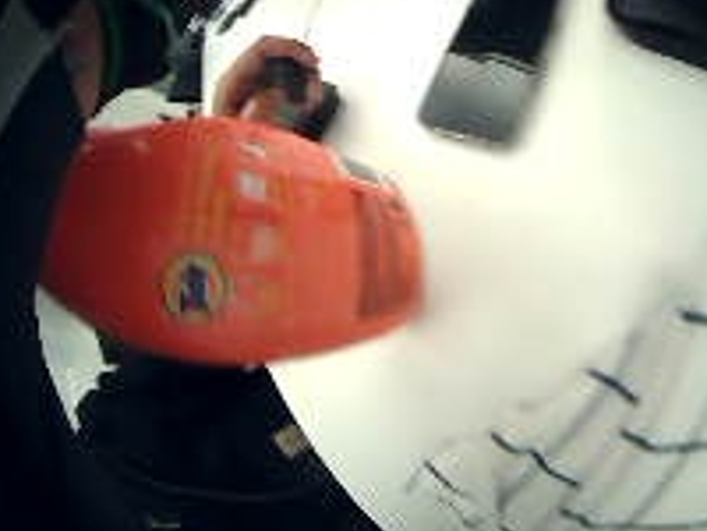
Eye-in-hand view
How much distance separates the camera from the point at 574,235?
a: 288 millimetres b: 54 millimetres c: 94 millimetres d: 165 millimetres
c
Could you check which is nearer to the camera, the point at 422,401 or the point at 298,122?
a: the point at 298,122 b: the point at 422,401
b
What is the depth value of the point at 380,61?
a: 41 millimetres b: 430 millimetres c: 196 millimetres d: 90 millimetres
c
